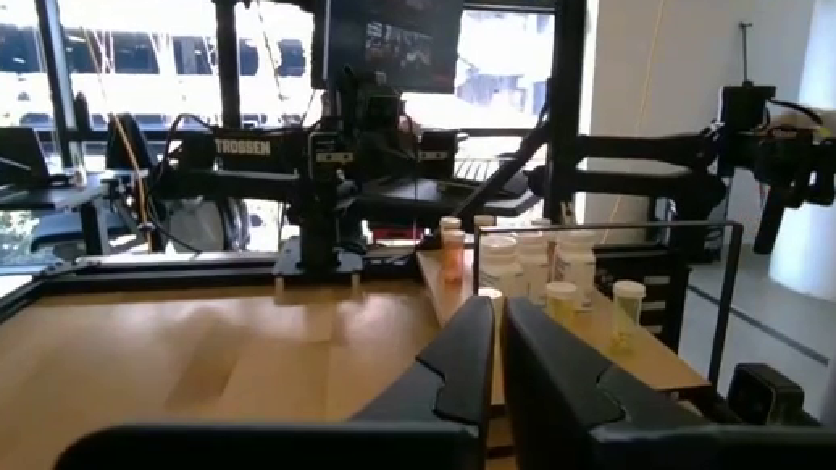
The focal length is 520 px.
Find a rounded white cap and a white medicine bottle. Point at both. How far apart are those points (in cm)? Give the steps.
Rounded white cap: pixel (630, 289), depth ≈ 46.7 cm
White medicine bottle: pixel (576, 257), depth ≈ 54.1 cm
Difference across the image ≈ 3.9 cm
Depth difference = 54.1 - 46.7 = 7.4 cm
Distance = √(difference across the image² + depth difference²) = √(3.9² + 7.4²) = 8.4 cm
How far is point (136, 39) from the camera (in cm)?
301.7
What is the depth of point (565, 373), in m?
0.070
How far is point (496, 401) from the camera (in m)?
0.402
